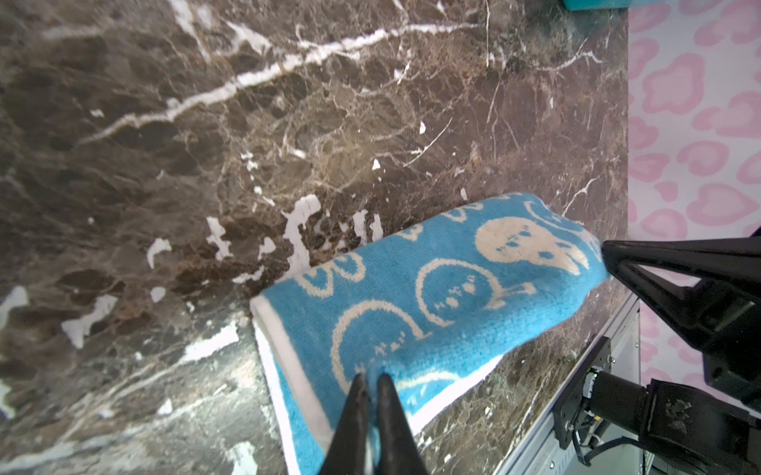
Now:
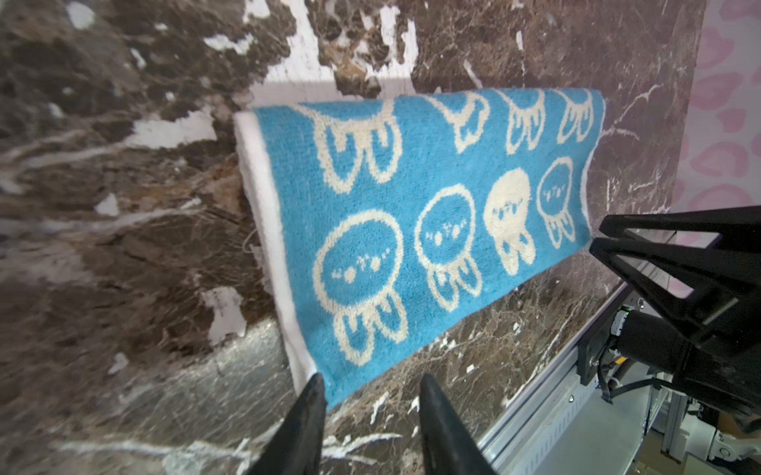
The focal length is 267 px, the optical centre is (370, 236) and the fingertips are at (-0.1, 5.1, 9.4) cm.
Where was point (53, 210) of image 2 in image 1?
[131, 421]
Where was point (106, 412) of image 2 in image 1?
out of view
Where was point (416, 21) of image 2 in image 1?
[380, 212]
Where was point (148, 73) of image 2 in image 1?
[196, 313]
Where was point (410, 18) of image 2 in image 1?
[376, 212]
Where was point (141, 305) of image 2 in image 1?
[182, 471]
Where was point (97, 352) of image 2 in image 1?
out of view
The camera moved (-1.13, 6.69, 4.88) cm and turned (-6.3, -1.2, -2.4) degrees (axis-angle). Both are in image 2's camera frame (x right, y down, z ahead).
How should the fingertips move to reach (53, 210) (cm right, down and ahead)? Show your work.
Match in image 1: (131, 421)
Lens distortion: small, but non-square pixels can throw off triangulation
Depth by eye ≈ 8.1 cm
Right of the camera = (x - centre x) * depth / focal length = (53 - 370) * 8.1 / 267 = -9.6 cm
Down from the camera = (y - centre y) * depth / focal length = (210 - 236) * 8.1 / 267 = -0.8 cm
Offset = (right, down, depth) - fingertips = (-9.6, -0.8, 8.1) - (-0.1, 5.1, 9.4) = (-9.5, -5.9, -1.3) cm
Is that point where the fingertips would close? no
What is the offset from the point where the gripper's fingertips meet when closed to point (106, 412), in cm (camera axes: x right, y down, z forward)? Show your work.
Match in image 1: out of view, so can't triangulate
Depth by eye ≈ 9.6 cm
Right of the camera ≈ -9.5 cm
Down from the camera ≈ 5.9 cm
Offset = (right, down, depth) - fingertips = (-9.5, 5.9, 9.6) - (-0.1, 5.1, 9.4) = (-9.4, 0.8, 0.2) cm
Is that point where the fingertips would close? no
